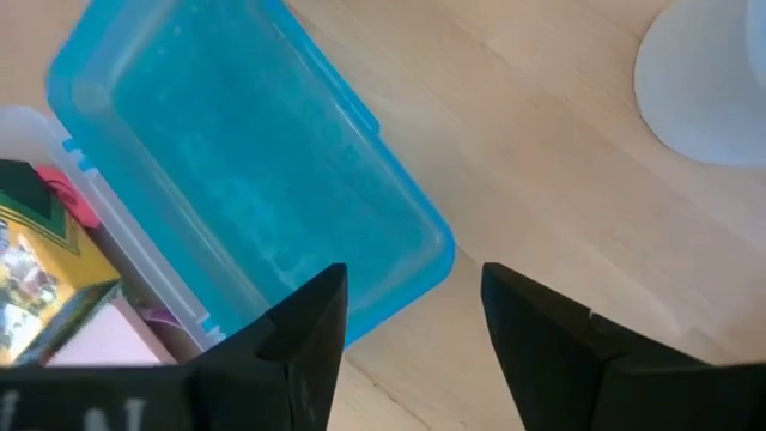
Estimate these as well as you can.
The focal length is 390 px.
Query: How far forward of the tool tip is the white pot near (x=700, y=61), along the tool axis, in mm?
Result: 61 millimetres
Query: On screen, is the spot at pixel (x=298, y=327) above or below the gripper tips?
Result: below
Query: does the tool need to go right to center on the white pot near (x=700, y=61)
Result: yes
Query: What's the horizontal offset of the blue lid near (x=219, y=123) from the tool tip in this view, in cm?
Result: 10.3 centimetres left
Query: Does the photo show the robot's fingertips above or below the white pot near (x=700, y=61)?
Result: below
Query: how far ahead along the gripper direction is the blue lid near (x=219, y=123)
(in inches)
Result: 5.1 inches
